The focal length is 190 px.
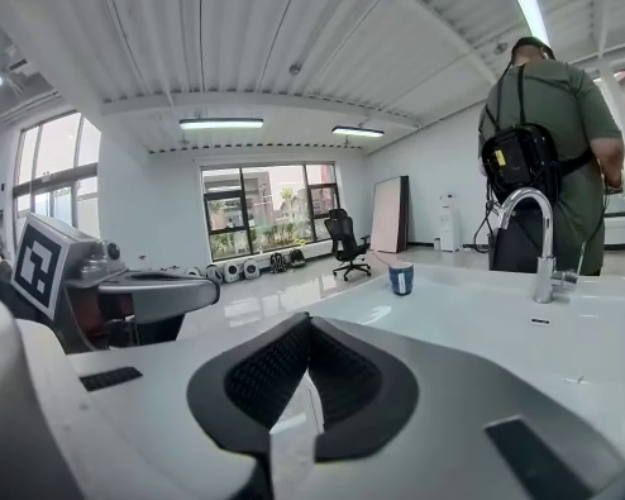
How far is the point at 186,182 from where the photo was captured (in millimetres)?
3122

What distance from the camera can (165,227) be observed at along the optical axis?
119.53 inches

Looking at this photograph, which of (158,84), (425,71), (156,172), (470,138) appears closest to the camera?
(158,84)

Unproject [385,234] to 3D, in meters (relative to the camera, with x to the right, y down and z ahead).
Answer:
(1.585, -0.308, 3.991)

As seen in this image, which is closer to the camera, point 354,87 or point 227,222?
point 354,87

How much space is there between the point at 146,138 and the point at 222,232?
2203mm

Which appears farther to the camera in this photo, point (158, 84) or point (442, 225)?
point (442, 225)

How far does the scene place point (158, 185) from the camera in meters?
2.881

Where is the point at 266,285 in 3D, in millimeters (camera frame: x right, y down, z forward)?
(-749, 586, 3084)

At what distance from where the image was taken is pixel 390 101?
7.727ft

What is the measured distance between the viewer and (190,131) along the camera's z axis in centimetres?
234.9

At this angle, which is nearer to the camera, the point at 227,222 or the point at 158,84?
the point at 158,84

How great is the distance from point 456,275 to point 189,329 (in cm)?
239.7

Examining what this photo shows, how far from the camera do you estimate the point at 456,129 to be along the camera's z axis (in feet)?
8.299

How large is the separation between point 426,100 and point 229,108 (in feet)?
10.211

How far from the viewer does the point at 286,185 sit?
4078 millimetres

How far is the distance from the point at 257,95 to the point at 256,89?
0.278 ft

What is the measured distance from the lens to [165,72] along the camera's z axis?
106.2cm

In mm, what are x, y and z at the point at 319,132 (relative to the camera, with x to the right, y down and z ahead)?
(133, -2290, 3288)

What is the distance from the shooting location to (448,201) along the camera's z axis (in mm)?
2942

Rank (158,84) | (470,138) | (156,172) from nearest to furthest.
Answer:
(158,84) → (470,138) → (156,172)

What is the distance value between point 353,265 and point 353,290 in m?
2.388

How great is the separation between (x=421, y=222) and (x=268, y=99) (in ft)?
11.978
